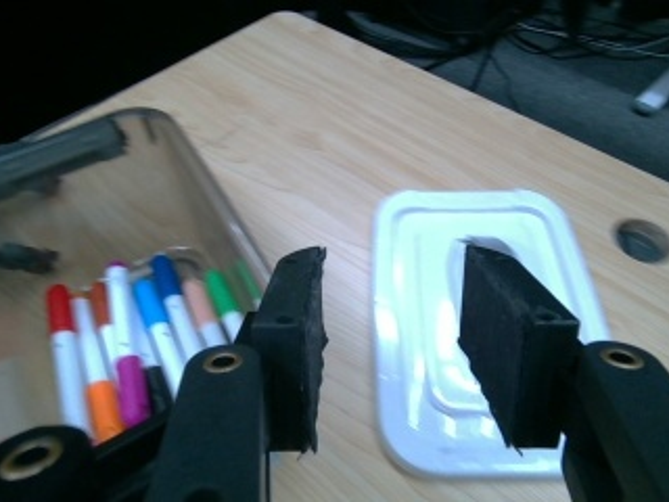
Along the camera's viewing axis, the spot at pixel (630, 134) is 140.4 cm out.
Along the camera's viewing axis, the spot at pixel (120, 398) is 29.7 cm out.
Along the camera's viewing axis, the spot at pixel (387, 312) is 34.3 cm out.
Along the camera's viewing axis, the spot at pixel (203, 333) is 33.2 cm out.
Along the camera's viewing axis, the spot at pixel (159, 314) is 34.2 cm out.
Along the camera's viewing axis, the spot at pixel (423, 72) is 54.3 cm out.
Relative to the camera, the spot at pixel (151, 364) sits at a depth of 32.0 cm.
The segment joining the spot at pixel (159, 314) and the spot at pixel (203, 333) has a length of 3.8 cm.
